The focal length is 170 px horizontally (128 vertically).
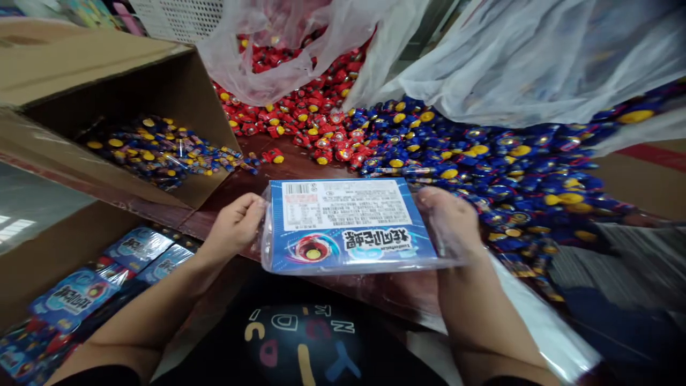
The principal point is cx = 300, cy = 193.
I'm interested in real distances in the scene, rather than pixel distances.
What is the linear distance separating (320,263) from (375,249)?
0.07m

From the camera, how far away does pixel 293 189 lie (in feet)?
0.76

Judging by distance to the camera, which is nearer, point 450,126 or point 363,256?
point 363,256

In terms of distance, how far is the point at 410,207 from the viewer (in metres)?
0.23

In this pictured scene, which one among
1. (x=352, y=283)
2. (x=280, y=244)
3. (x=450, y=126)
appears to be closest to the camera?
(x=280, y=244)

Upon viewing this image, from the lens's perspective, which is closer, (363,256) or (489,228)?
(363,256)

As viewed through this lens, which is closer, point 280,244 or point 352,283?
point 280,244

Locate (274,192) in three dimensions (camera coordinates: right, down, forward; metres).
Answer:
(-0.035, -0.001, 0.228)

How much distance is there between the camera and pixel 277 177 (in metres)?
0.56

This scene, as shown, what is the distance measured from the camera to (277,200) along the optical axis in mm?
223

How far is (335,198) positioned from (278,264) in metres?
0.13

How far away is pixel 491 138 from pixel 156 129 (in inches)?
43.49

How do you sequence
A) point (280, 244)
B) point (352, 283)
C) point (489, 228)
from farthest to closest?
point (489, 228) → point (352, 283) → point (280, 244)

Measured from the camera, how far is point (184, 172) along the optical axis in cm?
52.1

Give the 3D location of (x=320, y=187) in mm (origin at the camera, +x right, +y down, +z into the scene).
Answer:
(28, -11, 235)

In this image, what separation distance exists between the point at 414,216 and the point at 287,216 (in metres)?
0.17

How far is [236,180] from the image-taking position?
0.53m

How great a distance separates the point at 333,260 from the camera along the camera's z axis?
0.19 meters

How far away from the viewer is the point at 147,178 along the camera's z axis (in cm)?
45.6

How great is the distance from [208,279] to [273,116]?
65.9cm

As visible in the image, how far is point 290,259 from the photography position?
192 millimetres

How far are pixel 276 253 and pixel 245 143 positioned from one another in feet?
1.96

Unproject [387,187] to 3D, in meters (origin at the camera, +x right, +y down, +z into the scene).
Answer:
(0.126, -0.010, 0.244)
